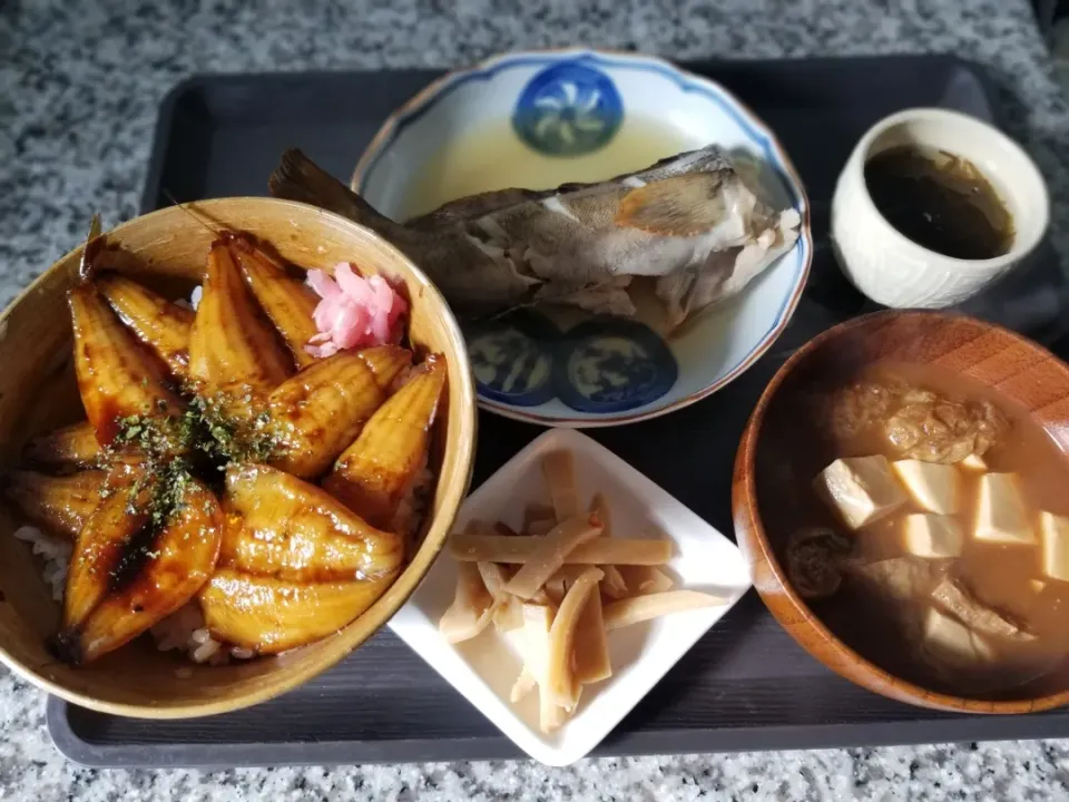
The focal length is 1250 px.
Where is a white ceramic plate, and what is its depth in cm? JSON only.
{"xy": [546, 137], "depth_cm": 52.9}
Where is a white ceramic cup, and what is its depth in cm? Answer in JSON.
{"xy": [910, 260], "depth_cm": 45.3}
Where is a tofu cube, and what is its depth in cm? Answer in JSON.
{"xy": [860, 489], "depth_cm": 41.4}
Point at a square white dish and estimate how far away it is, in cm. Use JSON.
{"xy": [627, 646], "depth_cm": 42.3}
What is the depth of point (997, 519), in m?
0.414
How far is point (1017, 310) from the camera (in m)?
0.499
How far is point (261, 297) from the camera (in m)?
0.406
